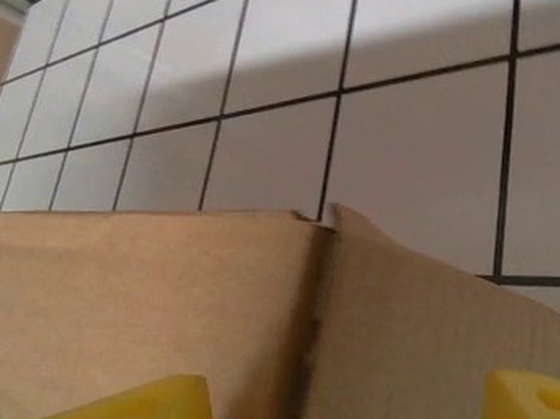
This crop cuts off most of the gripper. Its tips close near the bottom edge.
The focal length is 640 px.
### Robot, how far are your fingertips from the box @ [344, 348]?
I estimate 10 mm.

